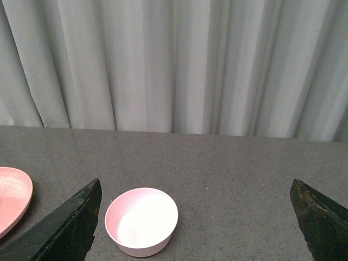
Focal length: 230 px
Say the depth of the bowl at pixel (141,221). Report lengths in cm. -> Roughly 43 cm
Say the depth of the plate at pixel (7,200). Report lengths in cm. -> Roughly 46 cm
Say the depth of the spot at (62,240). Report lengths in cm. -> Roughly 7 cm
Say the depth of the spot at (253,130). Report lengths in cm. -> Roughly 75 cm
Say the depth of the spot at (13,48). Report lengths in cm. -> Roughly 60 cm
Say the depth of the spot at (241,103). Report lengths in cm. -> Roughly 67 cm
